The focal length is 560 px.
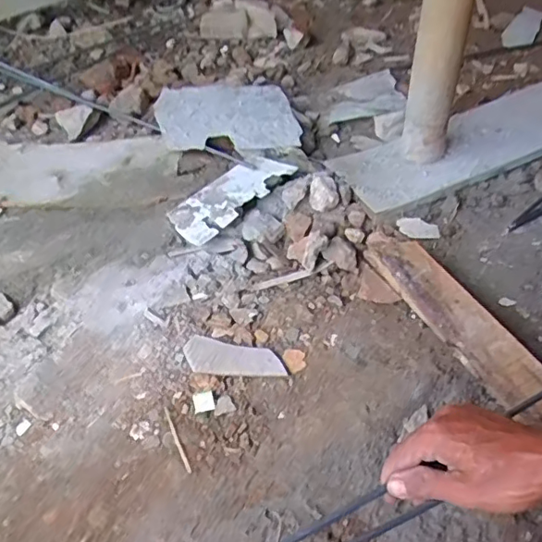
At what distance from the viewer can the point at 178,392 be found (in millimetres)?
660

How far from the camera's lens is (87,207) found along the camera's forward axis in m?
0.873

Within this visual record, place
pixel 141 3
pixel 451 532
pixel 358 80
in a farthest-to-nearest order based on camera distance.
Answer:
pixel 141 3, pixel 358 80, pixel 451 532

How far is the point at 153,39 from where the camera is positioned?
1.233 metres

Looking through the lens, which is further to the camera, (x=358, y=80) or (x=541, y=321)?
(x=358, y=80)

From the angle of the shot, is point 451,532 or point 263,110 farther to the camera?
point 263,110

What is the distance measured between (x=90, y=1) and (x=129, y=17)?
10.3 centimetres

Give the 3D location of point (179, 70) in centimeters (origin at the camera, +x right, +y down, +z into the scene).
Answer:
(-18.8, -41.3, 115.6)

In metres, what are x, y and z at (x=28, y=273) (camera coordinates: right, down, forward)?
(-0.331, 0.003, 0.763)

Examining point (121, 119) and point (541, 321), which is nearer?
point (541, 321)

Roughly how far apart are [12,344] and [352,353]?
16.74 inches

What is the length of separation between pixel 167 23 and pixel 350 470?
1.092 metres

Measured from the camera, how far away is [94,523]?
1.852 feet

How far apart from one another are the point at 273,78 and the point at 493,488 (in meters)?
0.914

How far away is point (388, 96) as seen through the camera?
1.029m

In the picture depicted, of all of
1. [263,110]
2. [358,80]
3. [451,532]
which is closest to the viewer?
[451,532]

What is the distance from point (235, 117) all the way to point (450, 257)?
1.436ft

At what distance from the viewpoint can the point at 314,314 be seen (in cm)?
72.8

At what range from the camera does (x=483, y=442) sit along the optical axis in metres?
0.439

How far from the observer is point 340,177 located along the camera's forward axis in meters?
0.890

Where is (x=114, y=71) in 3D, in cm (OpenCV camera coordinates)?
(-31.5, -40.0, 112.5)

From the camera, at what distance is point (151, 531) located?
55.6 cm

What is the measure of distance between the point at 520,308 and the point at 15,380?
25.49 inches
